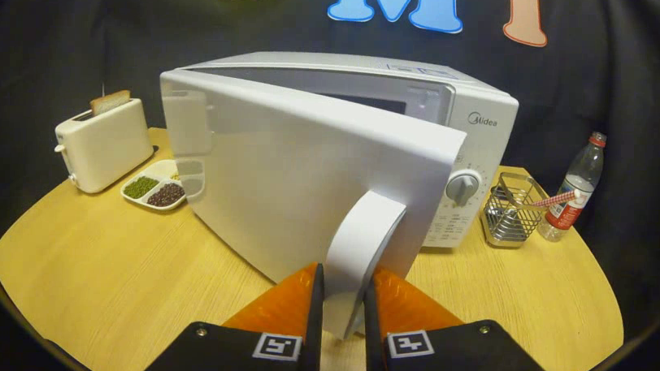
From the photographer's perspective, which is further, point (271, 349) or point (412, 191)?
point (412, 191)

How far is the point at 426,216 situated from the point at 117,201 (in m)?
0.52

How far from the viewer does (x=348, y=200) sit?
0.426ft

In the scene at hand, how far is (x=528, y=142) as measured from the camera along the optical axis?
0.59 metres

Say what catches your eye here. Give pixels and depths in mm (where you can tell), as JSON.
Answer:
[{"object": "glossy sectioned dish", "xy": [156, 187], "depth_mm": 419}, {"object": "toaster", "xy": [104, 144]}, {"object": "clear plastic bottle", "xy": [578, 182]}, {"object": "shiny metal wire basket", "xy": [512, 209]}, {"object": "curved handle", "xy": [363, 248], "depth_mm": 110}, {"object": "microwave", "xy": [465, 102], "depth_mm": 195}]

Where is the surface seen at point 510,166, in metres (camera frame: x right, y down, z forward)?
(0.515, -0.049, 0.638)

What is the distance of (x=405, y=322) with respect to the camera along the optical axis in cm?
8.6

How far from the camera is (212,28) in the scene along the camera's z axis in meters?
0.57

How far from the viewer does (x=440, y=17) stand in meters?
0.48

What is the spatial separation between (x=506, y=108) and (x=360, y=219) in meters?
0.18

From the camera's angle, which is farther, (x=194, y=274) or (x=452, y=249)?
(x=452, y=249)

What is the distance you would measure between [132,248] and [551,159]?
100.7 centimetres

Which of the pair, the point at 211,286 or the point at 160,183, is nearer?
the point at 211,286

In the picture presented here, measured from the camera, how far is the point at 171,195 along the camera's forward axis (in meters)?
0.41

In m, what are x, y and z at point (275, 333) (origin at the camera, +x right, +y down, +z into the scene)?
(-0.020, 0.062, 0.082)

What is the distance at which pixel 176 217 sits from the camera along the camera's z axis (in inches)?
14.60

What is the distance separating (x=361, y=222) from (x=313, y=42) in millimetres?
634

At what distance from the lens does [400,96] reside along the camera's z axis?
21.4 cm
